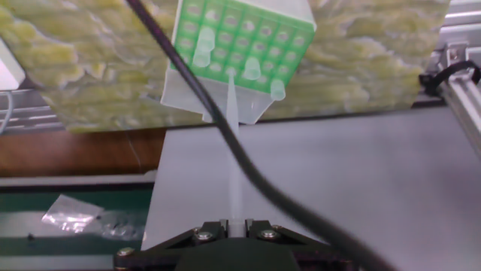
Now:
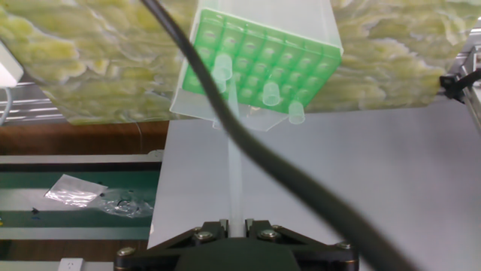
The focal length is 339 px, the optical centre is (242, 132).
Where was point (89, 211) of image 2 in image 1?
[86, 237]
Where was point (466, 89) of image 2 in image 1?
[443, 84]
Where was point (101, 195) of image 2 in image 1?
[98, 217]
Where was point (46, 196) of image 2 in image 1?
[43, 219]
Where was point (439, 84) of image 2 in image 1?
[419, 83]
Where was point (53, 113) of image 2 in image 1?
[52, 121]
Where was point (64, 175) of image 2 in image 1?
[61, 195]
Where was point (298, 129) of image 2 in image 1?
[290, 139]
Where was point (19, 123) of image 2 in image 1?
[19, 132]
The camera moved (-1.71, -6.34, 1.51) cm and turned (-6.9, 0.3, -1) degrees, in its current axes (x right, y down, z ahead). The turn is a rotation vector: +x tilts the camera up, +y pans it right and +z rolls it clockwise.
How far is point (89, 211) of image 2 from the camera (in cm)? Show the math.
In image 1: (86, 237)
Lens distortion: small
Corrected for the turn = (86, 237) rotated by (6.9, -0.3, 1) degrees = (87, 191)
Shift in y = 191 - 211 = -20 px
Pixels from centre = 191 - 132 = 59 px
Depth = (focal length · move down - pixels from centre · move ahead) / shift = (339 · (-6.34) - 59 · 1.51) / (-20) = (-2149.26 - 89.09) / (-20) = -2238.35 / (-20) = 111.9 cm
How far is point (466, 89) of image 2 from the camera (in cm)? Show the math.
In image 1: (443, 84)
Lens distortion: small
Corrected for the turn = (443, 84) rotated by (6.9, -0.3, 1) degrees = (447, 45)
Shift in y = 45 - 89 = -44 px
Pixels from centre = 45 - 132 = -87 px
Depth = (focal length · move down - pixels from centre · move ahead) / shift = (339 · (-6.34) - (-87) · 1.51) / (-44) = (-2149.26 - (-131.37)) / (-44) = -2017.89 / (-44) = 45.9 cm
